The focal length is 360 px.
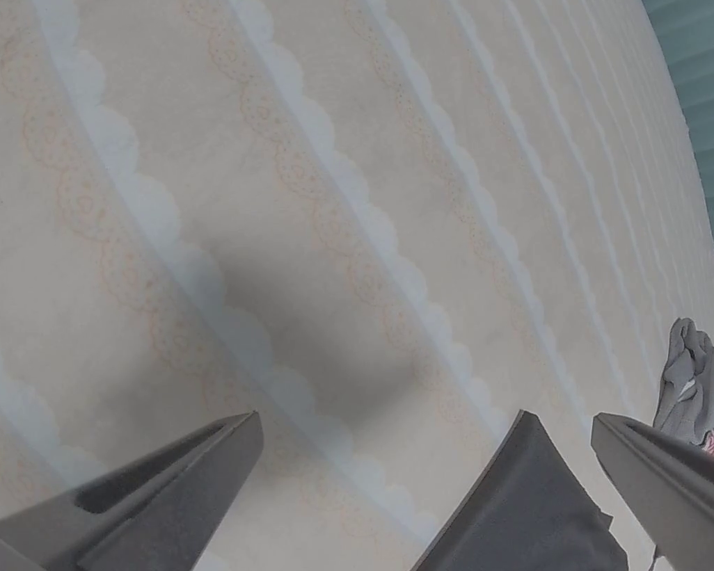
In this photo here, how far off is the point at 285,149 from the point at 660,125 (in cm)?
76.2

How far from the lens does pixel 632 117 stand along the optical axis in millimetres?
392

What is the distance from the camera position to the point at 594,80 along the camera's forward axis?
1.050 ft

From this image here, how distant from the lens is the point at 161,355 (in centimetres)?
12.2

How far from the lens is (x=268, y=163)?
14.3cm

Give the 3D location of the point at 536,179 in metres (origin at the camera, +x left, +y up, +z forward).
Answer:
(-0.133, 0.079, 0.239)

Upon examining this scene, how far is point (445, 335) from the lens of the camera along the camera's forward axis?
7.40 inches

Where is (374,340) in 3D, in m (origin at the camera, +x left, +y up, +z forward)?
(-0.008, -0.025, 0.166)

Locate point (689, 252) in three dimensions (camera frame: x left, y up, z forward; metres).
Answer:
(-0.698, 0.055, 0.559)

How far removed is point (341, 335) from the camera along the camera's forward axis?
0.158 metres

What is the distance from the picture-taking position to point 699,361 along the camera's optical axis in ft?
1.345

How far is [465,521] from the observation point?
0.595ft

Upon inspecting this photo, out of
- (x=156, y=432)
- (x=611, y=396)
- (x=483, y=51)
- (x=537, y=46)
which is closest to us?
(x=156, y=432)

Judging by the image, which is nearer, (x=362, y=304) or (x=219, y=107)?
(x=219, y=107)

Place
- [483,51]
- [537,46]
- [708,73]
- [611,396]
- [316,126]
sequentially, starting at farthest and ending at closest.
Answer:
[708,73]
[611,396]
[537,46]
[483,51]
[316,126]

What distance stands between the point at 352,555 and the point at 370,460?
0.164 ft

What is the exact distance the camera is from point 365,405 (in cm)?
16.2

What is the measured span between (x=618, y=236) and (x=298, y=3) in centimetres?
37.0

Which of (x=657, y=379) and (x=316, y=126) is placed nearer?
(x=316, y=126)

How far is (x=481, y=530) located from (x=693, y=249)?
0.826 m

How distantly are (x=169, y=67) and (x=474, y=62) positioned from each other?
189mm

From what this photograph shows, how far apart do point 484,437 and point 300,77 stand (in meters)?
0.219

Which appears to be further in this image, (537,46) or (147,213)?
(537,46)
